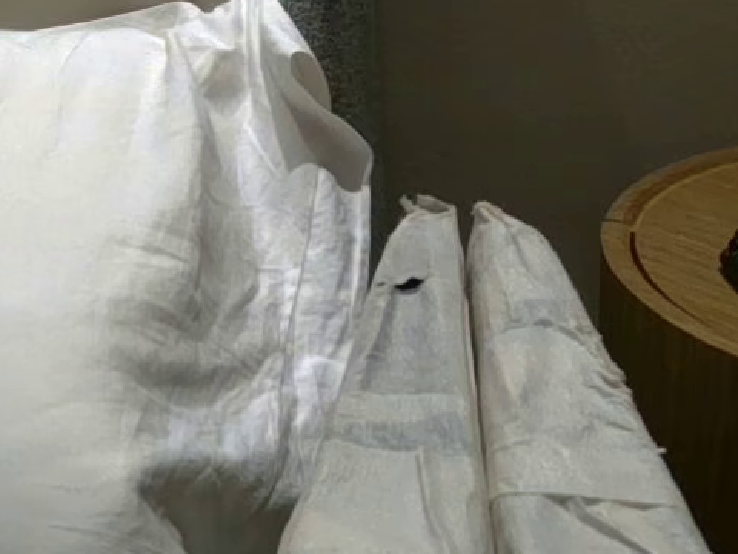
the surface at [389, 70] camera range	0.80 m
the surface at [3, 10]/the surface at [521, 111] farther from lens	The surface at [521, 111]
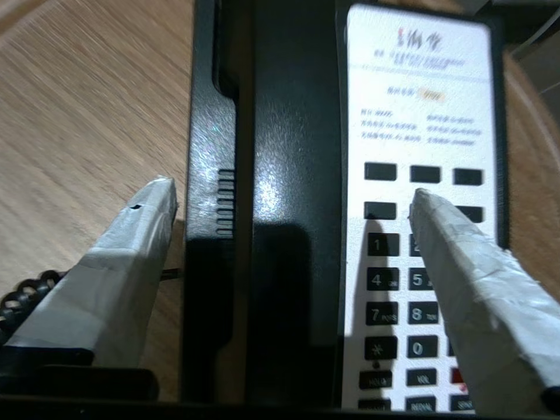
the phone handset seen at [287, 175] camera range	0.14 m
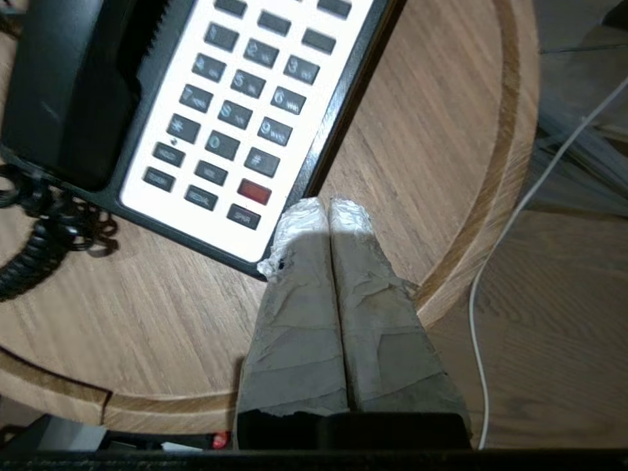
the keys seen at [236, 118] camera range	0.19 m
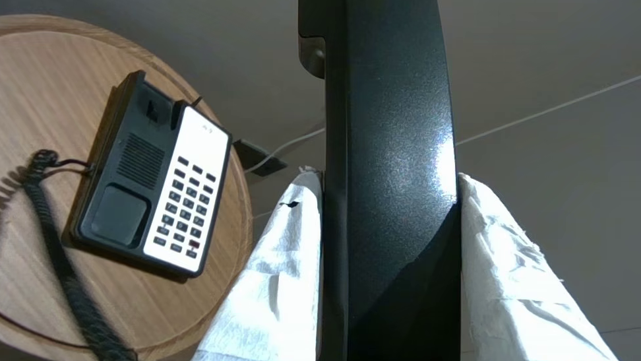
the surface at [523, 131] camera range	1.01 m
